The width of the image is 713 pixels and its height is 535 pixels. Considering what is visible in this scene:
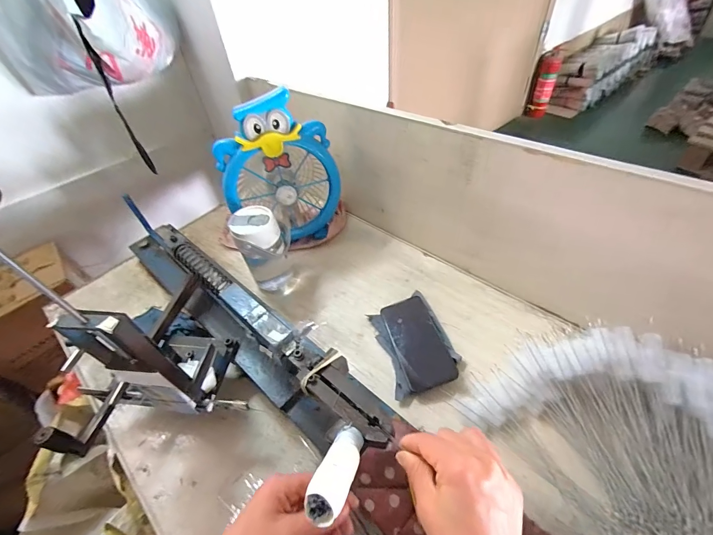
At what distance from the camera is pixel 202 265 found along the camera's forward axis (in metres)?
0.504

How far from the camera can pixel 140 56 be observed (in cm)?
68.1

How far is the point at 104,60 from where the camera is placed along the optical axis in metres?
0.633

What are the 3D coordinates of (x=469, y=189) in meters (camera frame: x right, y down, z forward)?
(0.185, -0.127, 0.546)

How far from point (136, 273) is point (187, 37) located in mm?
642

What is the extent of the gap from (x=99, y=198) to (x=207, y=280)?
0.870 metres

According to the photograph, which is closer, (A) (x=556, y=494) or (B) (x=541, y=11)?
(A) (x=556, y=494)

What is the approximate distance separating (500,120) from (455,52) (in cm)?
74.7

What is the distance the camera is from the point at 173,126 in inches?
38.40

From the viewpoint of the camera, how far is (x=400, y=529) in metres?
0.355

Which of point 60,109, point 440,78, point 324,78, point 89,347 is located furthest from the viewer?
point 440,78

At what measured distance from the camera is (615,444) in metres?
0.410

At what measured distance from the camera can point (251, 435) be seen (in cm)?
48.5

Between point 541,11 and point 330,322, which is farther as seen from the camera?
point 541,11

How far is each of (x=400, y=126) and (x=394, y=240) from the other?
242mm

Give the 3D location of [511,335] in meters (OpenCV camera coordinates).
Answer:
(0.248, 0.108, 0.530)

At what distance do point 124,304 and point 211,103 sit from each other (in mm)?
670

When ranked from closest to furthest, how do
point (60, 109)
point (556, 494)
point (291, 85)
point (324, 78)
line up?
1. point (556, 494)
2. point (60, 109)
3. point (291, 85)
4. point (324, 78)

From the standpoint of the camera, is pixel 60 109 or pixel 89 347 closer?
pixel 89 347

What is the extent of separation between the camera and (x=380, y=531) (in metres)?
0.362

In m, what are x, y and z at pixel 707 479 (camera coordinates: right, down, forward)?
(0.396, 0.239, 0.374)

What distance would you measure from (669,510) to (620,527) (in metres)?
0.057

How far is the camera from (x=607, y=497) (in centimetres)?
39.2
